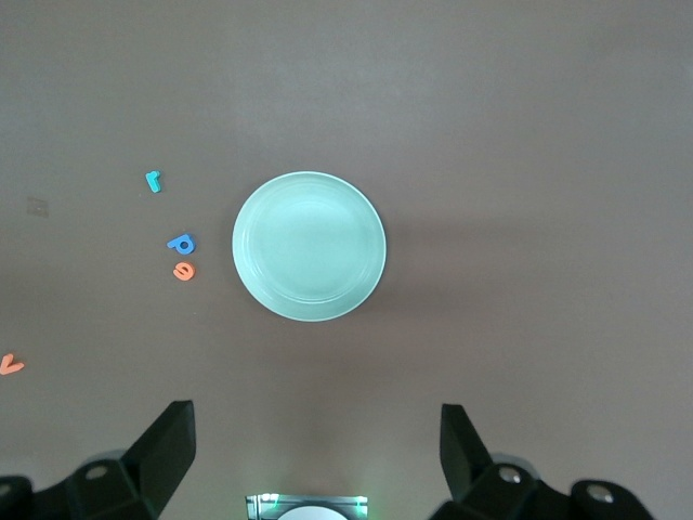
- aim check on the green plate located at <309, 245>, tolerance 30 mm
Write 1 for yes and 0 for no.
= 0
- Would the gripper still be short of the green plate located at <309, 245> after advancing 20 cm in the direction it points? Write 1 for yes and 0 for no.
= 1
